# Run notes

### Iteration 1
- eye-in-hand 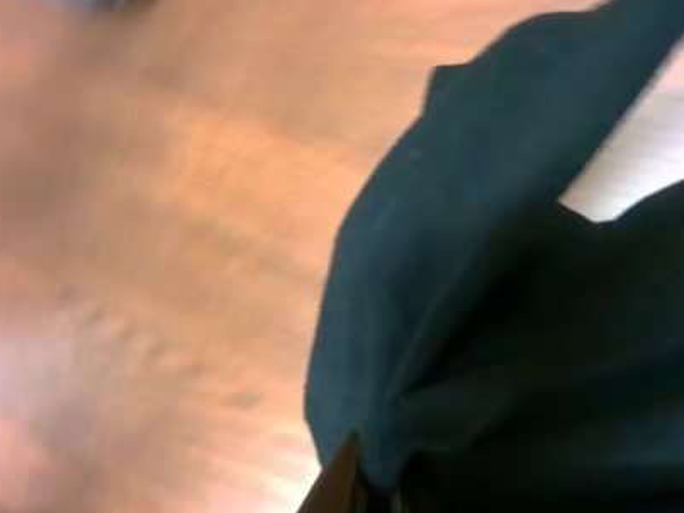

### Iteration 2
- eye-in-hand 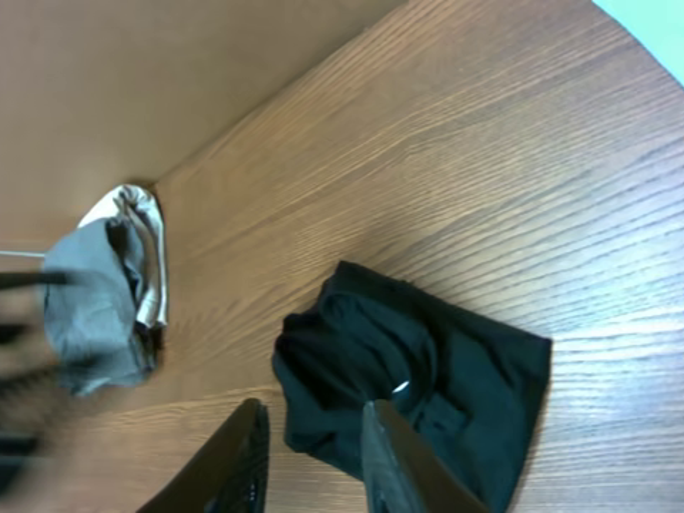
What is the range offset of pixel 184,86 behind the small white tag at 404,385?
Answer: Roughly 0.148 m.
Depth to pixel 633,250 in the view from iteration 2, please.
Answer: It's about 0.362 m away.
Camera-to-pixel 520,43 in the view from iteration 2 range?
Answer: Around 0.429 m.
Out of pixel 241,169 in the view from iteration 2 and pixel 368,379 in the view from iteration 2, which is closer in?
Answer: Pixel 368,379 in the view from iteration 2 is closer to the camera.
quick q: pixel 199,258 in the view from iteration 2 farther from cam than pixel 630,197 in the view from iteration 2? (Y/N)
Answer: Y.
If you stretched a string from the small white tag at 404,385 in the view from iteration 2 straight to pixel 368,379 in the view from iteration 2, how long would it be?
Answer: Close to 0.044 m.
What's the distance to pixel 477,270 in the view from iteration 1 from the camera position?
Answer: Somewhere near 0.283 m.
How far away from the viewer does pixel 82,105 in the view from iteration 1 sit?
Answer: 0.431 m or so.
